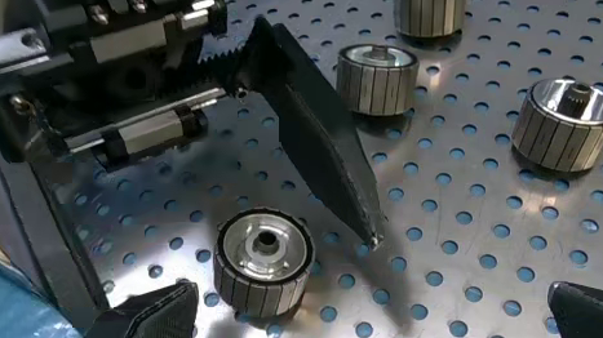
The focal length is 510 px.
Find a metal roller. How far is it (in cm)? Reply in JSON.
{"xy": [566, 123], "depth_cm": 18.3}
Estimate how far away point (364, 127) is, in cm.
23.0
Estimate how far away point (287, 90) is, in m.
0.146
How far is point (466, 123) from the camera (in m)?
0.225
